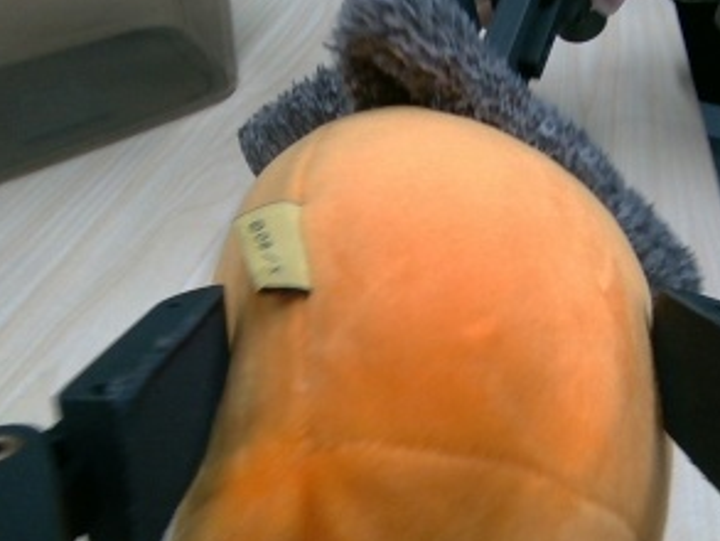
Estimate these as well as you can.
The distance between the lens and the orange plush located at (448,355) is 7.4 cm.
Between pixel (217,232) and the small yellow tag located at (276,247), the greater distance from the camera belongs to pixel (217,232).
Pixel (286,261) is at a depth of 8.4 cm.
